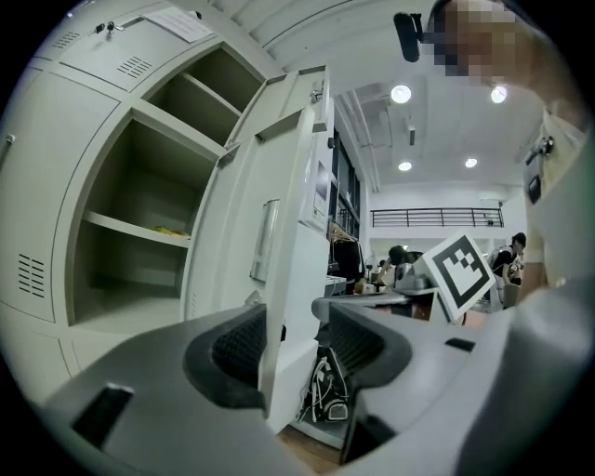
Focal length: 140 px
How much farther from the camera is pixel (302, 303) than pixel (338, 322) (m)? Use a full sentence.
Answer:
The camera's distance to pixel (302, 303) is greater than its distance to pixel (338, 322) by 0.422 meters.
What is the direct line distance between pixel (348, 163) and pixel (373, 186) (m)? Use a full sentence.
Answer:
The segment joining pixel (348, 163) and pixel (373, 186) has a length of 2.378 meters.
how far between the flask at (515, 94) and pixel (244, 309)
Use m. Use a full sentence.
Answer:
I can't see the flask here.
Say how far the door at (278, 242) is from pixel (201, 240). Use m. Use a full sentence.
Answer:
Pixel (201, 240) lies at a distance from the door at (278, 242) of about 0.226 meters.
